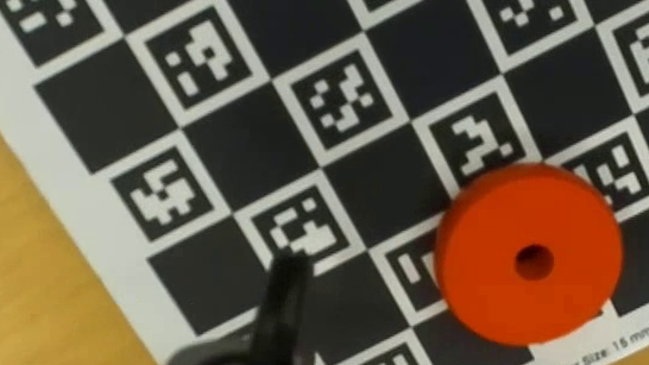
Input: The surface at (615, 230) and the surface at (31, 346): which is further from the camera?
Output: the surface at (31, 346)
Input: Which is the more distant of the surface at (568, 100) and the surface at (41, 362)?
Output: the surface at (41, 362)
Input: For this image, determine the depth of the surface at (416, 232). Round it.
Output: 7 inches
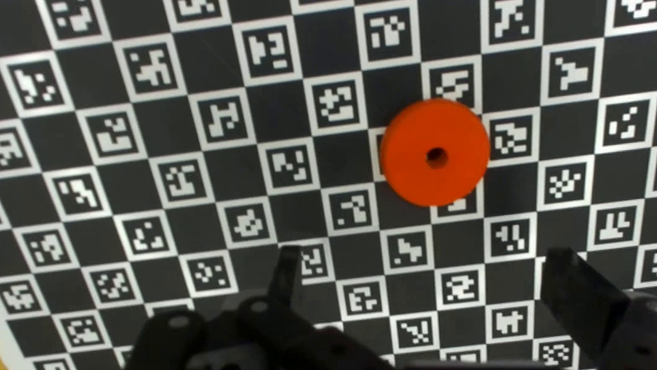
Input: The surface at (555, 329) and the surface at (262, 12): which is further from the camera?
Output: the surface at (555, 329)
Input: Which is the more distant of the surface at (458, 37) and the surface at (195, 229)?
Output: the surface at (195, 229)
Input: For this image, determine the depth of the surface at (45, 43). Round it.
Output: 6 inches
